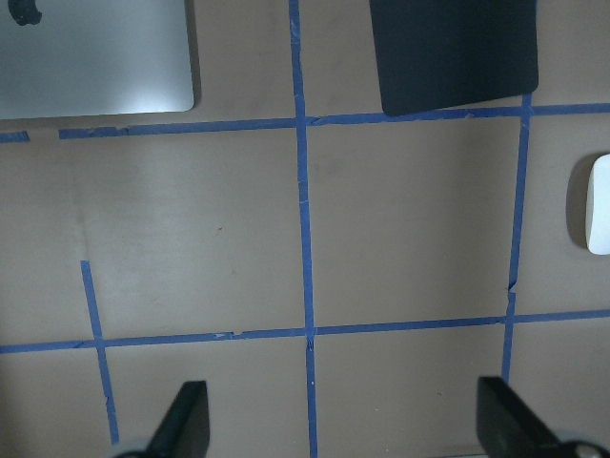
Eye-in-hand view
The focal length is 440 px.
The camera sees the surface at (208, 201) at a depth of 47.9 cm.
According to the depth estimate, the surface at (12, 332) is 50.8 cm from the camera.
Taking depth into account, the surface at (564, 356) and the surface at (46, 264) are 62.3 cm apart.
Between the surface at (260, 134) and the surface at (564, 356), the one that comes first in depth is the surface at (260, 134).
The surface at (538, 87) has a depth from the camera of 46.2 cm.
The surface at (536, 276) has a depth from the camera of 51.5 cm.
